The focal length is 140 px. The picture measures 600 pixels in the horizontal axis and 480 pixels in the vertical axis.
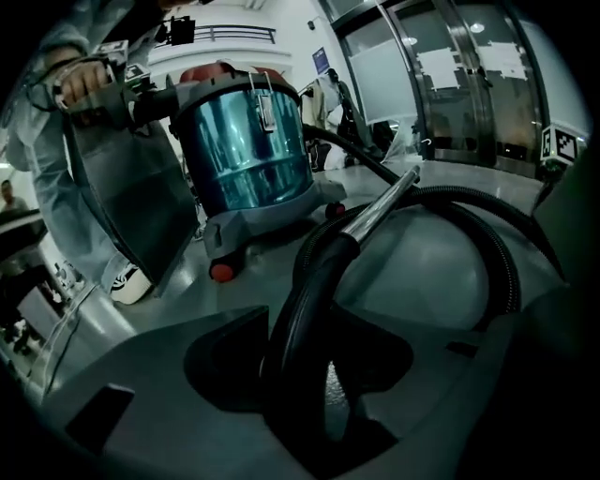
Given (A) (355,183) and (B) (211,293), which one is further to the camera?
(A) (355,183)

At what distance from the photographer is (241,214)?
245 millimetres

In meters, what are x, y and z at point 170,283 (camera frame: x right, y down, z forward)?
(-0.320, 0.111, 0.276)

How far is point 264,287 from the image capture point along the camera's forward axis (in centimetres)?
21.5

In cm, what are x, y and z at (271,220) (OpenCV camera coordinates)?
(-5.0, -3.4, 25.9)

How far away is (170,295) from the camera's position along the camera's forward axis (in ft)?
0.77

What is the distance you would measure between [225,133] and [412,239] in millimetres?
386

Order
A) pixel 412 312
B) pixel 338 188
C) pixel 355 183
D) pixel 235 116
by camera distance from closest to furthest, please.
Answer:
pixel 412 312 → pixel 235 116 → pixel 338 188 → pixel 355 183

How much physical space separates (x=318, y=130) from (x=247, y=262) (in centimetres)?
47.2

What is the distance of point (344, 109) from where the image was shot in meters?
1.51

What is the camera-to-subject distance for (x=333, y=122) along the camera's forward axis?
165.4 cm

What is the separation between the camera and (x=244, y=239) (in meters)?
0.25

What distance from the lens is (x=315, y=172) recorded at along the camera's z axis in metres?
1.89

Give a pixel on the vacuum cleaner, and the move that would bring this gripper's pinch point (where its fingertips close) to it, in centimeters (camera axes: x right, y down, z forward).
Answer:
[247, 155], offset (-10.1, -20.6, 11.8)

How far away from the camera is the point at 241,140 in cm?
21.6

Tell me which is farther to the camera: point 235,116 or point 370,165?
point 370,165

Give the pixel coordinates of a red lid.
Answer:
[220,72]

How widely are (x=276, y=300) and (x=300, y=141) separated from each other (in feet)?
1.05

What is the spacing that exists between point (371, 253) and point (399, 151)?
1977 mm
